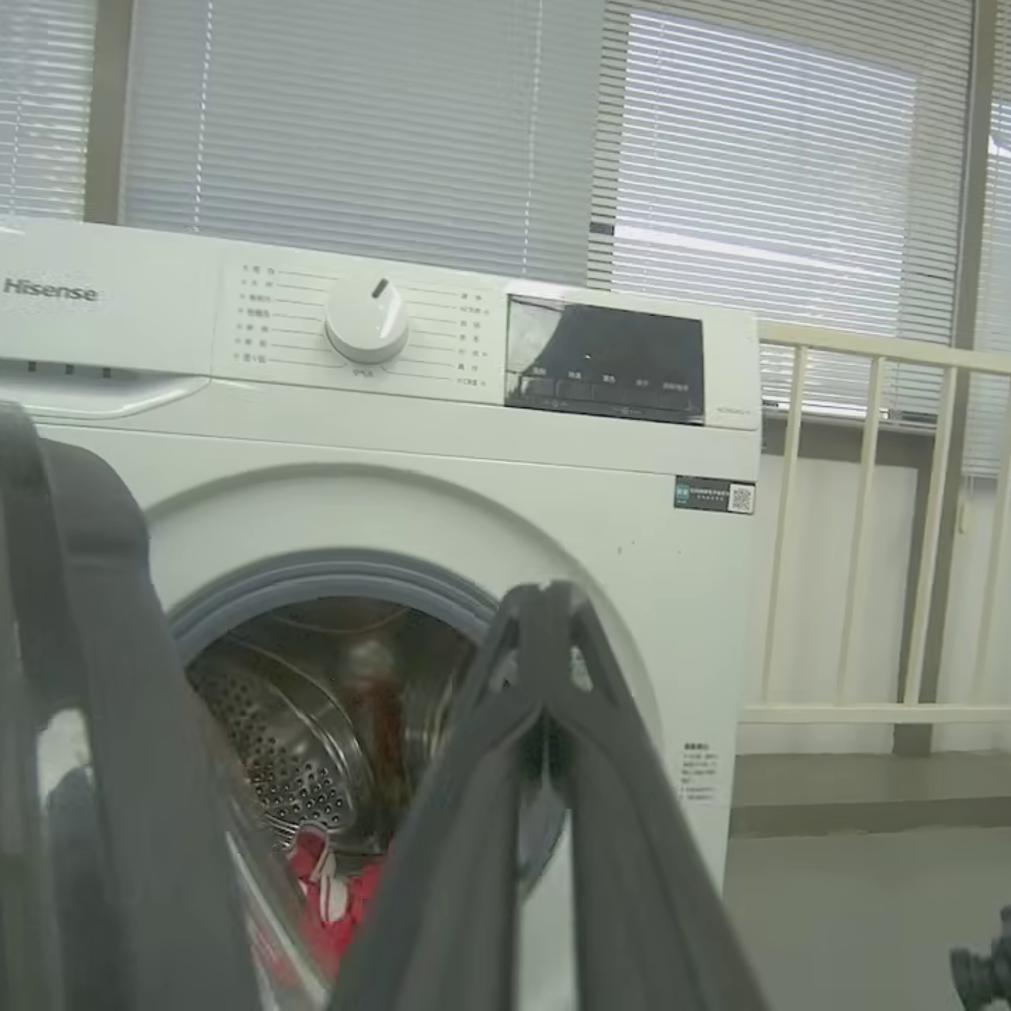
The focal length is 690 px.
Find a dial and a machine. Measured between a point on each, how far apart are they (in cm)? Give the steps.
Dial: pixel (364, 313), depth ≈ 45.5 cm
Machine: pixel (395, 437), depth ≈ 47.0 cm
Difference in the image plane ≈ 8.3 cm
Depth difference = 47.0 - 45.5 = 1.5 cm
Distance = √(difference in the image plane² + depth difference²) = √(8.3² + 1.5²) = 8.4 cm
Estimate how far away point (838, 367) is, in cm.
161.1
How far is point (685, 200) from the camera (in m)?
1.523
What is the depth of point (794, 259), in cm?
158.7
